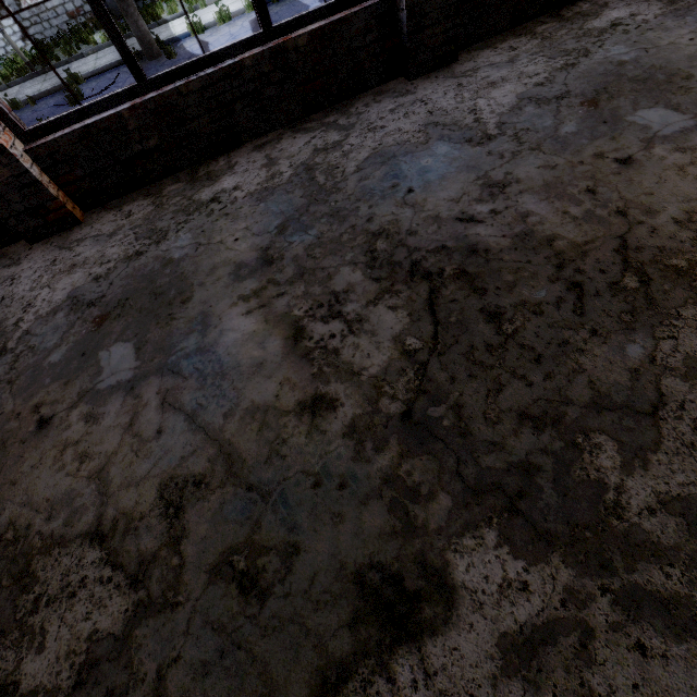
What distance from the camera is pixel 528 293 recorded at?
2.11 meters

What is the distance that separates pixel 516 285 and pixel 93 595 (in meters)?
2.84

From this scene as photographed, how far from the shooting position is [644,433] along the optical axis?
1588 millimetres

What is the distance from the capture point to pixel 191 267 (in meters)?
2.95

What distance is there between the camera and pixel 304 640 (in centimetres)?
145

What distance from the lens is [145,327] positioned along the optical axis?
2676 mm

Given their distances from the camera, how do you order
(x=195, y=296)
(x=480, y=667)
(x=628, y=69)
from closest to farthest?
(x=480, y=667) → (x=195, y=296) → (x=628, y=69)

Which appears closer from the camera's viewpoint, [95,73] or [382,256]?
[382,256]

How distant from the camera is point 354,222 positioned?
2.81 meters

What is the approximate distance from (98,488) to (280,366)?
1254mm

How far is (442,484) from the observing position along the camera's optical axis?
1.66 m

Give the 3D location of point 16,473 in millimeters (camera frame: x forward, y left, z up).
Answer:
(2209, 2102, -790)

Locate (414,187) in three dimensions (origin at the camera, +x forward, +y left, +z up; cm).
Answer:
(288, -55, 133)

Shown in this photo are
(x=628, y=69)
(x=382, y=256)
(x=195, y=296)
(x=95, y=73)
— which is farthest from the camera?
(x=95, y=73)

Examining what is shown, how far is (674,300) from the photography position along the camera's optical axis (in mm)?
1895

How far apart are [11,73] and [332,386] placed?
21.0 meters

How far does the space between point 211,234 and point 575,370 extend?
298cm

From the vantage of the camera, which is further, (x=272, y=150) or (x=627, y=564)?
(x=272, y=150)

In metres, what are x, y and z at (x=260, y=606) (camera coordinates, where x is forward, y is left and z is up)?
(1.55, 0.39, -1.14)

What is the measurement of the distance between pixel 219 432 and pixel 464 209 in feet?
7.59

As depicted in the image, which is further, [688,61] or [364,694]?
[688,61]

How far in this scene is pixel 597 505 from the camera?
1483 millimetres

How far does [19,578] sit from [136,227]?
9.71ft
